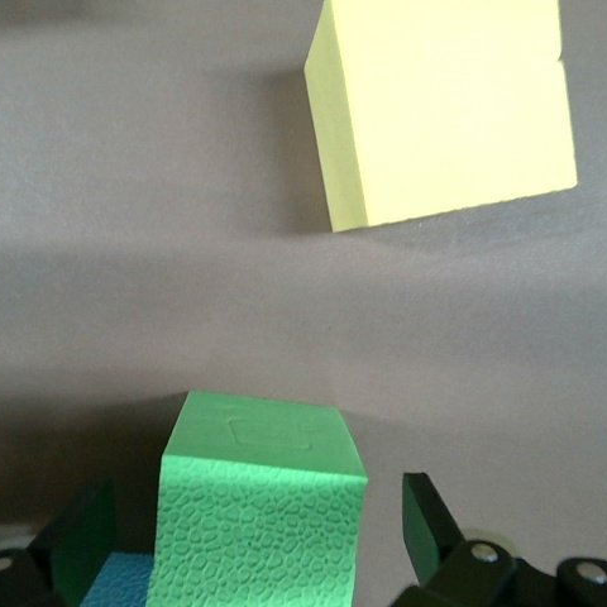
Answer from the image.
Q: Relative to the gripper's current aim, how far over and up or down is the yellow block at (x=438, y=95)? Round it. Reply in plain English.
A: Move 5cm to the right and 12cm up to align with the yellow block at (x=438, y=95).
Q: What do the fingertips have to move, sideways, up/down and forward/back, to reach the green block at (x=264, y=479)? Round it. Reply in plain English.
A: The fingertips need to go 0cm to the right, 1cm up and 3cm back.
